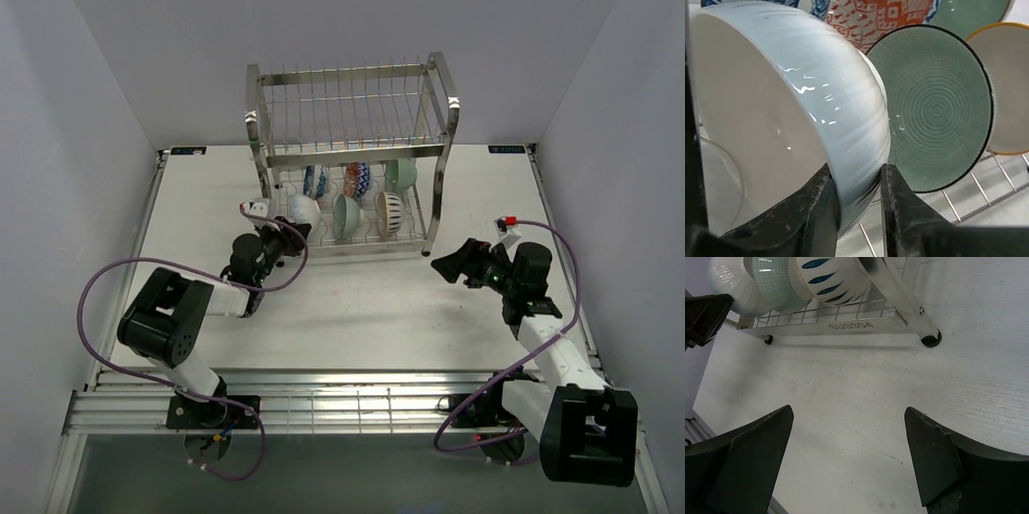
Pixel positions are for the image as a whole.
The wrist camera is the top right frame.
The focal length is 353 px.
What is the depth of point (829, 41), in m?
0.135
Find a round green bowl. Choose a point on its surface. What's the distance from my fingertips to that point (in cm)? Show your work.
Where the fingertips would meet: pixel (860, 172), depth ≈ 14.9 cm
Round green bowl: pixel (938, 107), depth ≈ 22.6 cm
Forward = object depth − fingertip depth = 22.6 − 14.9 = 7.7 cm
Right of the fingertips ≈ 4.7 cm
Down from the fingertips ≈ -3.3 cm
Total distance = √(forward² + right² + down²) = √(7.7² + 4.7² + (-3.3)²) = 9.6 cm
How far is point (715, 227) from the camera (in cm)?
17.3
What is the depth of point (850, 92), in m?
0.130
